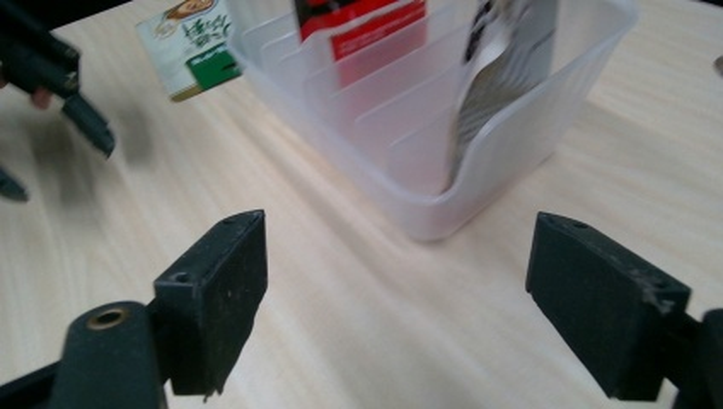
Prompt: Identify whichever of point (183, 69) and the bin at (478, 171) lies farther from the camera.
Response: Point (183, 69)

Prompt: what is distance between point (183, 69) and the bin at (478, 171)
Roughly is fine. Spell it out.
Response: Thirty centimetres

Prompt: Work out how far point (154, 82) is from the camera's viewpoint. Roughly is fine. Spell it out.
Response: Thirty-four centimetres

Prompt: what is distance of point (55, 263) to the camera
Roughly is fine. Spell it out.
Response: Twenty-three centimetres

Prompt: Tell me if point (621, 387) is nearer to the camera than 20 centimetres. Return a boolean.
Response: True

Prompt: Checking: how far is point (46, 358) from my camera right now? Roughly is fine. Spell it out.
Response: Nineteen centimetres

